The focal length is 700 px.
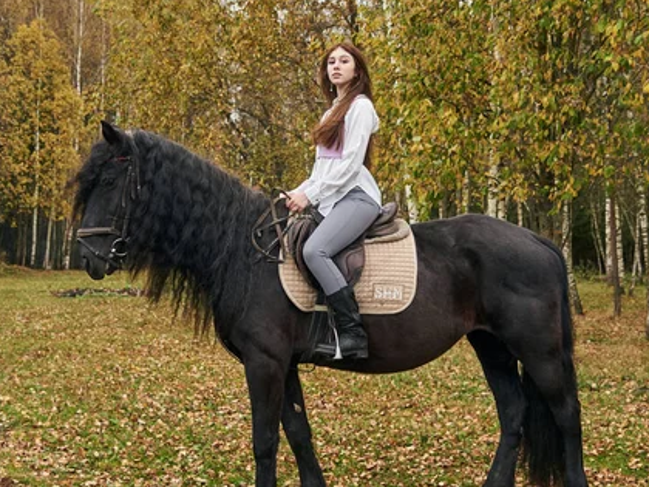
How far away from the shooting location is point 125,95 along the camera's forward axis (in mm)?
20559

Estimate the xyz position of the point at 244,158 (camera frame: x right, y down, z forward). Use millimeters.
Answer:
(-2470, -2646, 21785)

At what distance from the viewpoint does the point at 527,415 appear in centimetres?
572

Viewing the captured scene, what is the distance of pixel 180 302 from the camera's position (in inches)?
209

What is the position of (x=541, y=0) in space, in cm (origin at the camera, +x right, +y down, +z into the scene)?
(324, -362, 1031)

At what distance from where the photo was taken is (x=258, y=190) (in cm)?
541

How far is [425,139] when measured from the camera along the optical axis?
35.8ft

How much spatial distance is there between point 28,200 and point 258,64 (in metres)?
22.4

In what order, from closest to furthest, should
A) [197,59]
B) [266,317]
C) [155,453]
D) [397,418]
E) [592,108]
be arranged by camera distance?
[266,317] → [155,453] → [397,418] → [592,108] → [197,59]

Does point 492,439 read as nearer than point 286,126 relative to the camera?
Yes

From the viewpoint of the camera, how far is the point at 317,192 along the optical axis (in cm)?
511

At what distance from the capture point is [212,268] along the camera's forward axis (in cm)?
503

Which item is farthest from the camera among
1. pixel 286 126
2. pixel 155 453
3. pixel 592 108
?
pixel 286 126

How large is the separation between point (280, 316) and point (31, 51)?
36.6 m

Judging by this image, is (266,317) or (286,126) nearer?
(266,317)

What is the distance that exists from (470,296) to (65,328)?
42.4ft

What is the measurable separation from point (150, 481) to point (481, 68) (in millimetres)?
8435

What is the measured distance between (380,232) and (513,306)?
1.17m

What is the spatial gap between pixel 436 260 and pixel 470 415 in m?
4.13

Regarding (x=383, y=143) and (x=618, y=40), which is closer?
(x=618, y=40)

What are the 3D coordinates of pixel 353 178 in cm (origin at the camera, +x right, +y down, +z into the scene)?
(21, -48, 513)

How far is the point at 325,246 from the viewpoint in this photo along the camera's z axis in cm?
492

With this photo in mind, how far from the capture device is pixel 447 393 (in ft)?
33.5
